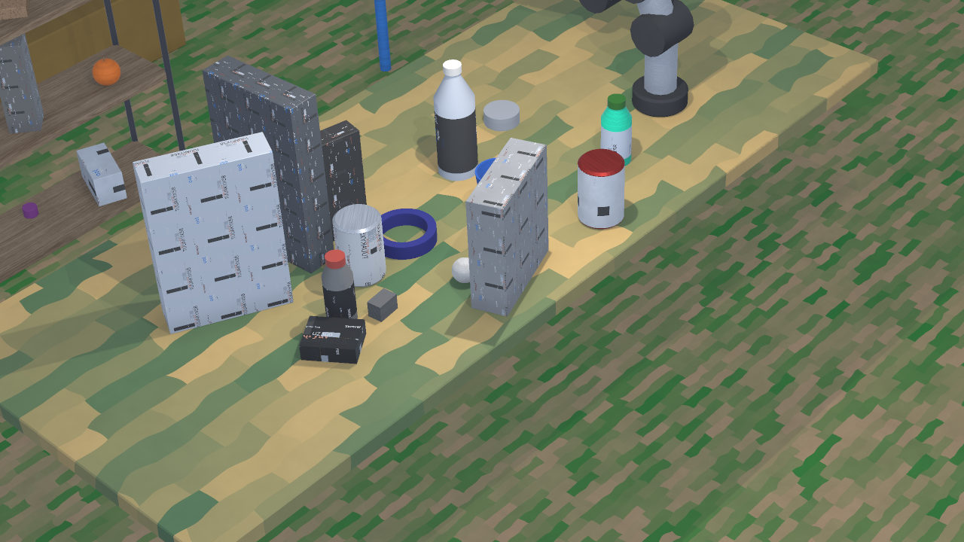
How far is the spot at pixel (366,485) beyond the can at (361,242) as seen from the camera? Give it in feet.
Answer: 2.0 ft
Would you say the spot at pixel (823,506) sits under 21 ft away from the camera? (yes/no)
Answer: Yes
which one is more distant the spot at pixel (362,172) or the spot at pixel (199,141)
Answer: The spot at pixel (199,141)
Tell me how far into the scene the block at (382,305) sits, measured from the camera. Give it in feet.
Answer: 8.4 ft
